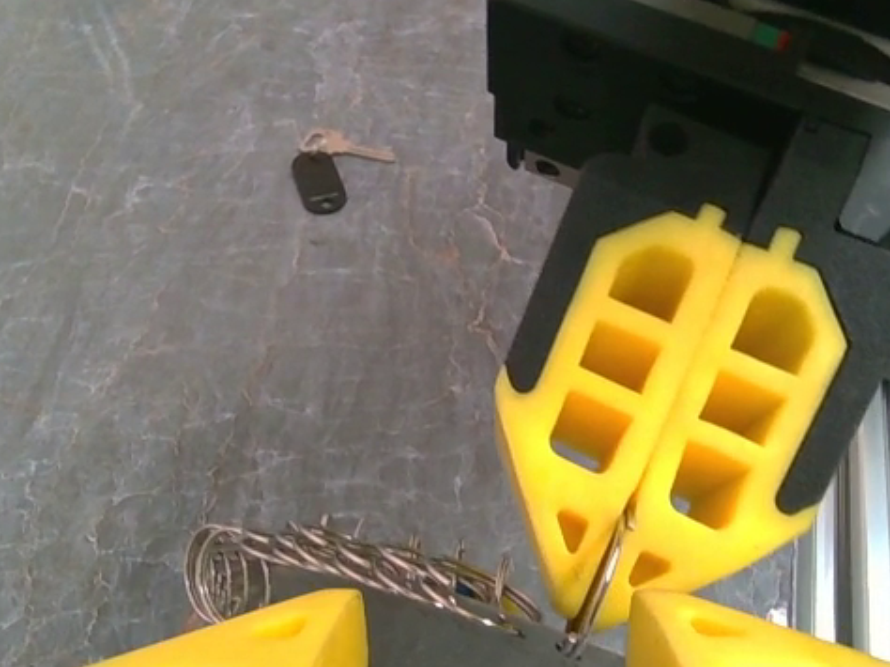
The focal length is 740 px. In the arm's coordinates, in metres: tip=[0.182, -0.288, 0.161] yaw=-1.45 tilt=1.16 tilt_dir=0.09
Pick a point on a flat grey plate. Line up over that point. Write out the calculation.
Flat grey plate: pixel (468, 658)
Going straight down, the gripper lands: below the picture
Gap right in the picture ≈ -0.003 m
Gap up in the picture ≈ 0.009 m
Picture right, in the arm's axes = (cos(yaw), sin(yaw)) = (cos(-1.45), sin(-1.45)) = (0.121, -0.993)
Picture up, in the arm's axes = (-sin(yaw), cos(yaw)) = (0.993, 0.121)
Move = gap right * picture right + gap up * picture up = -0.003 * (0.121, -0.993) + 0.009 * (0.993, 0.121) = (0.009, 0.004) m
New position = tip + move = (0.182, -0.288) + (0.009, 0.004) = (0.191, -0.284) m
Length of the move = sqrt(0.009^2 + 0.004^2) = 0.010 m
Lined up to begin with (within 0.02 m)? 0.010 < 0.02, so yes
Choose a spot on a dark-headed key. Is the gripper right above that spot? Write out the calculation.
Dark-headed key: pixel (322, 183)
Going straight down, the gripper lands: below the picture
Gap right in the picture ≈ -0.080 m
Gap up in the picture ≈ 0.279 m
Picture right, in the arm's axes = (cos(yaw), sin(yaw)) = (cos(-1.45), sin(-1.45)) = (0.121, -0.993)
Picture up, in the arm's axes = (-sin(yaw), cos(yaw)) = (0.993, 0.121)
Move = gap right * picture right + gap up * picture up = -0.080 * (0.121, -0.993) + 0.279 * (0.993, 0.121) = (0.267, 0.113) m
New position = tip + move = (0.182, -0.288) + (0.267, 0.113) = (0.449, -0.175) m
Length of the move = sqrt(0.267^2 + 0.113^2) = 0.290 m
Lined up (within 0.02 m)? 0.290 >= 0.02, so no
